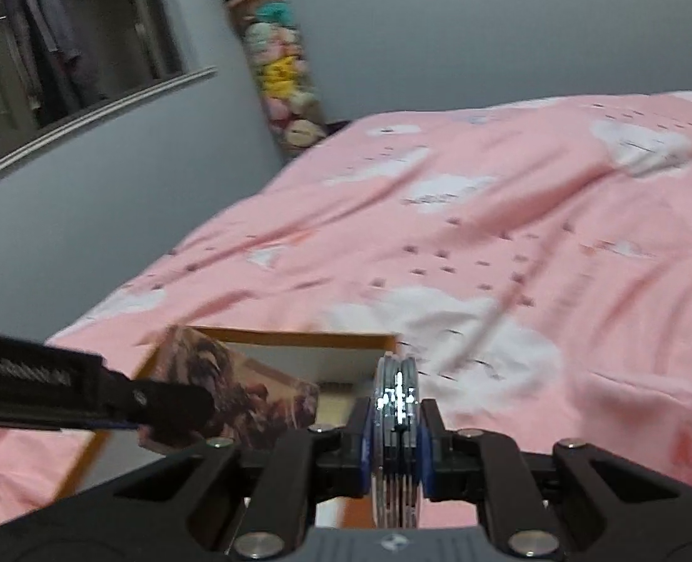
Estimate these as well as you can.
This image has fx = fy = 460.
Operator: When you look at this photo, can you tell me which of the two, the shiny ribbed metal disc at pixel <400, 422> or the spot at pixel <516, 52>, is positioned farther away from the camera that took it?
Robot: The spot at pixel <516, 52>.
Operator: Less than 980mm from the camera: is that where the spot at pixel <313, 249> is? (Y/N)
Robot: Y.
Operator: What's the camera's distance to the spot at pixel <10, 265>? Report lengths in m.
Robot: About 1.221m.
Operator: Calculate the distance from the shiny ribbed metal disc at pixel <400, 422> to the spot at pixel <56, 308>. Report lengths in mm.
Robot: About 1623mm.
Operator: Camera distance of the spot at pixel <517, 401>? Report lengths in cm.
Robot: About 38.6cm.
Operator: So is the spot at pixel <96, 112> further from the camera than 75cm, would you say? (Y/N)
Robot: Y.
